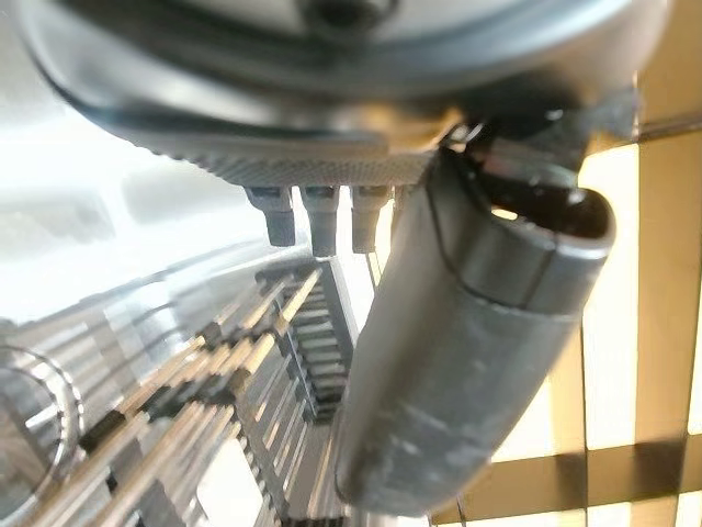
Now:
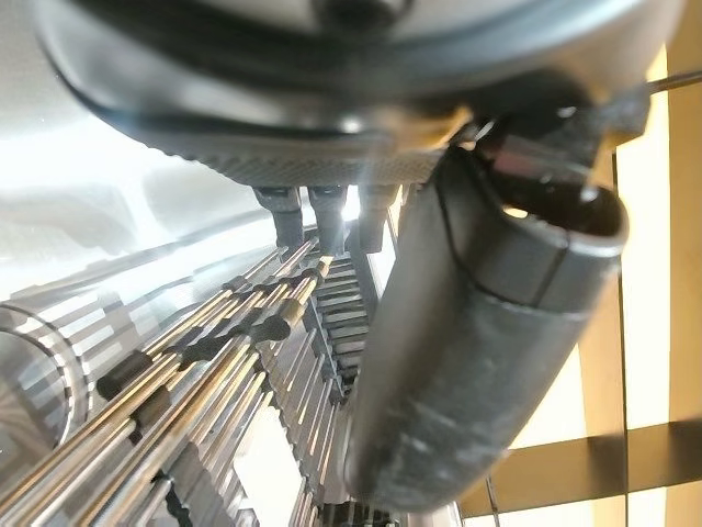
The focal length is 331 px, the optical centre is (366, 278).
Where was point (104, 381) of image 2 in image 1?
[86, 439]
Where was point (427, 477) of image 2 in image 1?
on the gripper
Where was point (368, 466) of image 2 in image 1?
on the gripper
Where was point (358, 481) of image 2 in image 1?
on the gripper
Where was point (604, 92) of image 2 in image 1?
on the gripper
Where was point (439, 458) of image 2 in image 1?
on the gripper
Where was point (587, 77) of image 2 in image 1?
on the gripper
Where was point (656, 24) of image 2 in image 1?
on the gripper
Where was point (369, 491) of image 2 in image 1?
on the gripper
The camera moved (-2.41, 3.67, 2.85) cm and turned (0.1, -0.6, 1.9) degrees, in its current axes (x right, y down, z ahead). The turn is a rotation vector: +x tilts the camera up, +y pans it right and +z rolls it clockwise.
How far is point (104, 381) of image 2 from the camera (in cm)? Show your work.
In image 1: (86, 439)
Lens distortion: small
With the camera's turn undone = (86, 439) rotated by (-0.1, 0.6, -1.9) degrees = (97, 447)
Parallax in y = 447 − 381 = 66 px
Pixels from centre = 447 − 278 = 169 px
Depth = (focal length × move down − pixels from centre × move ahead) / parallax = (331 × 3.67 − 169 × 2.85) / 66 = (1214.77 − 481.65) / 66 = 733.12 / 66 = 11.1 cm
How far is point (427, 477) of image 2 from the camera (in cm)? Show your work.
In image 1: it moves with the camera, so can't triangulate
Depth ≈ 6.4 cm
